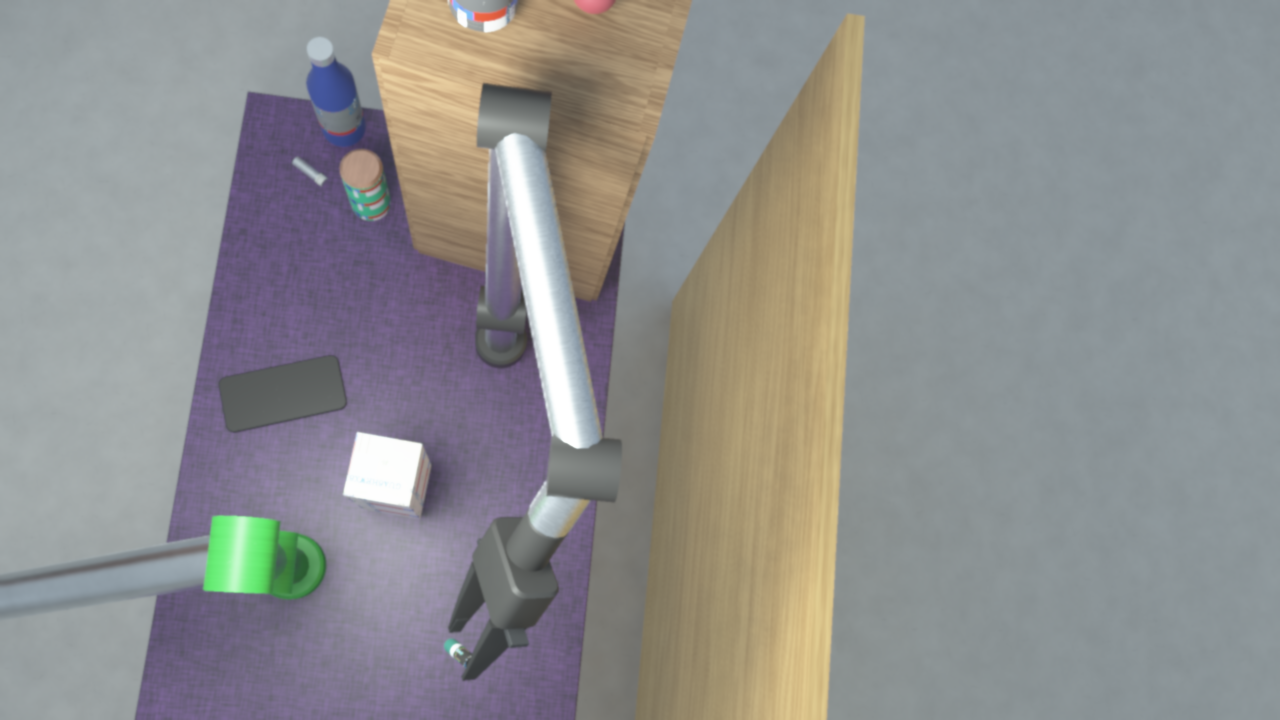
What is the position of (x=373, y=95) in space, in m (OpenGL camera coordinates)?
(-0.577, 0.573, -2.479)

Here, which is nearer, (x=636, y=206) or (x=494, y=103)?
(x=494, y=103)

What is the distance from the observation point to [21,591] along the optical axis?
115.9cm

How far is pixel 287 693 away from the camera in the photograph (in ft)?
4.692

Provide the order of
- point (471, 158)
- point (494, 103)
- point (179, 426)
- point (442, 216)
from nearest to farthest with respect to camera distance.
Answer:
1. point (494, 103)
2. point (471, 158)
3. point (442, 216)
4. point (179, 426)

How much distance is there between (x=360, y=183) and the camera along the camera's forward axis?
4.717ft

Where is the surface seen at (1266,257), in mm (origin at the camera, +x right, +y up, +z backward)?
(1465, 240, -2677)

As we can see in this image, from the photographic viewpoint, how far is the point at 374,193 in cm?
147.1

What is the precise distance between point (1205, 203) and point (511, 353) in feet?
6.337

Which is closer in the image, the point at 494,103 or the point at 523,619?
the point at 494,103

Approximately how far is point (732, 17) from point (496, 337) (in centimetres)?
146.9

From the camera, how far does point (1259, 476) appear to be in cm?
256.1

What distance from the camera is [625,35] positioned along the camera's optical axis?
1043 mm

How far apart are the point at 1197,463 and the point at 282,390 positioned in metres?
2.015

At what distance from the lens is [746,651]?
4.535 ft

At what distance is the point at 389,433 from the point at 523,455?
0.179m

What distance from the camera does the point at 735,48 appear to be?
261.2 centimetres

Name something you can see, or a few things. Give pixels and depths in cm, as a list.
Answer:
- battery (310, 171): 155.6 cm
